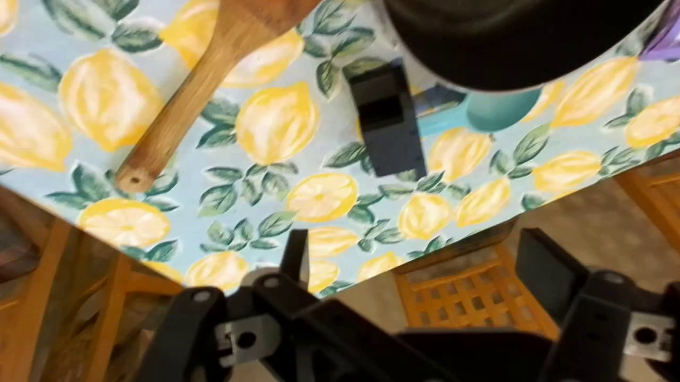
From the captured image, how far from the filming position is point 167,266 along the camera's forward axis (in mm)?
433

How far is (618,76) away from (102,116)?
0.461 meters

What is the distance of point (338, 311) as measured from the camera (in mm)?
93

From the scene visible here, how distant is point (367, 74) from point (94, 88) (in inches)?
7.92

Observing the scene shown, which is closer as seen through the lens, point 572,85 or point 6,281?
point 572,85

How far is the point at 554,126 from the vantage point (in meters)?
0.414

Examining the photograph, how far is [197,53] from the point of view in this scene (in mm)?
277

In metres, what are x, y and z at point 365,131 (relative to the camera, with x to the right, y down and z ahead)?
(0.018, -0.050, 0.311)

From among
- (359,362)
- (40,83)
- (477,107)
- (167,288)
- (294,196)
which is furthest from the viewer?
(167,288)

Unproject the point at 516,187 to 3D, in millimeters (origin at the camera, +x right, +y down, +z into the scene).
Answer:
(213, -9, 480)

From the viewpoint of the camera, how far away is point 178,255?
1.394 feet

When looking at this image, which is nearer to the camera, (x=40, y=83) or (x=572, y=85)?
(x=40, y=83)

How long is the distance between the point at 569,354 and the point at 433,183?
1.219ft

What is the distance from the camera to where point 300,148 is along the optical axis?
14.23 inches

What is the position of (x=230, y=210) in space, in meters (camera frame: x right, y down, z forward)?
(-0.115, 0.017, 0.398)

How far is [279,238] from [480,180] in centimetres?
24.4

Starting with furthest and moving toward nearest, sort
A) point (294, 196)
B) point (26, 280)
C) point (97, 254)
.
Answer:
point (97, 254)
point (26, 280)
point (294, 196)

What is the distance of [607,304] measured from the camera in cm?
9.5

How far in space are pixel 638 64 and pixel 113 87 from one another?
1.512 ft

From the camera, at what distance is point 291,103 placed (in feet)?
1.065

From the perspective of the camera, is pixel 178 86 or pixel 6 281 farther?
pixel 6 281

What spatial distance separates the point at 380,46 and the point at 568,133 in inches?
10.01

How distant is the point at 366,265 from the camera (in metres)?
0.539
